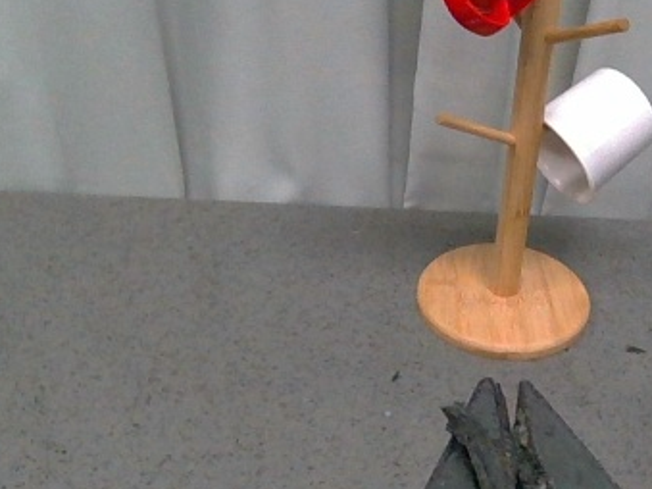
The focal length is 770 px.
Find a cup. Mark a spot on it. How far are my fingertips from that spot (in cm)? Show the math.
Where the fingertips would meet: at (501, 407), depth ≈ 10.2 cm
Cup: at (602, 120), depth ≈ 50.6 cm
Ahead = object depth − fingertip depth = 50.6 − 10.2 = 40.4 cm
Right of the fingertips ≈ 10.8 cm
Down from the fingertips ≈ -11.5 cm
Straight-line distance = √(ahead² + right² + down²) = √(40.4² + 10.8² + (-11.5)²) = 43.4 cm
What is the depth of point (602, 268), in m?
0.64
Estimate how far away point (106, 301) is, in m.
0.57
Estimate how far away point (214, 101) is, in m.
0.66
